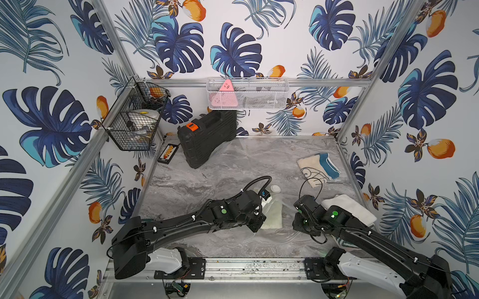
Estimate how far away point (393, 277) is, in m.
0.500
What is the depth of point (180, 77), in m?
0.938
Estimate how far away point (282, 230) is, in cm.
86.3
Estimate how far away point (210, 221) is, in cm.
51.4
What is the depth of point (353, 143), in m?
1.132
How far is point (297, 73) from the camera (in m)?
0.934
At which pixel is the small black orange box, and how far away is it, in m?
(166, 157), 1.111 m
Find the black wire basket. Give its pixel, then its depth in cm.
(131, 124), 85.7 cm
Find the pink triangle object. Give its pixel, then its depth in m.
(225, 97), 0.909 m
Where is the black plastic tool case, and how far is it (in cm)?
(199, 138), 91.1 cm
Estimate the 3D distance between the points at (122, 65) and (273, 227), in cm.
101.0
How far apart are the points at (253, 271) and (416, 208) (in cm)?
67.6
